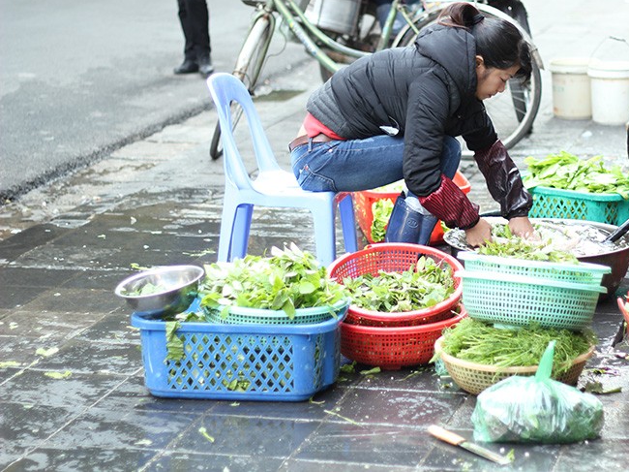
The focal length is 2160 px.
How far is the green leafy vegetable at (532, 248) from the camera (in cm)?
834.8
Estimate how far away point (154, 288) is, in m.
7.844
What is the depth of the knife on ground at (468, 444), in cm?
692.5
